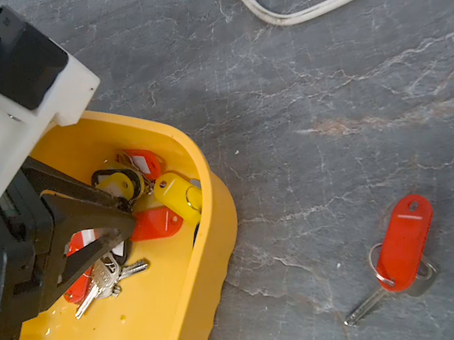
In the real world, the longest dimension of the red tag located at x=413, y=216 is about 49 mm.
